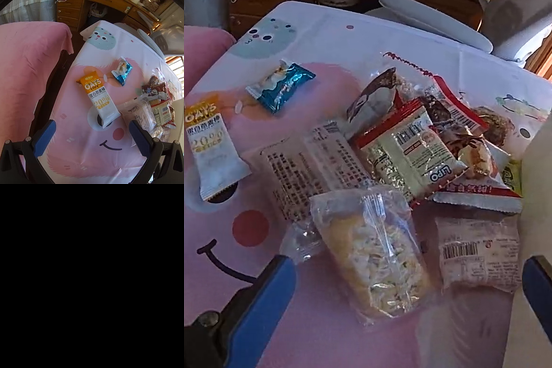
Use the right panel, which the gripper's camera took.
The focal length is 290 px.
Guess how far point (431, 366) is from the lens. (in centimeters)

~19.6cm

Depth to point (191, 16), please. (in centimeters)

~103.9cm

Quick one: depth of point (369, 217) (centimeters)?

~19.4cm

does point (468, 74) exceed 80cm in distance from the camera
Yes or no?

No

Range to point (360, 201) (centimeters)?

~19.5cm

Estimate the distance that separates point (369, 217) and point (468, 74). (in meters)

~0.317m

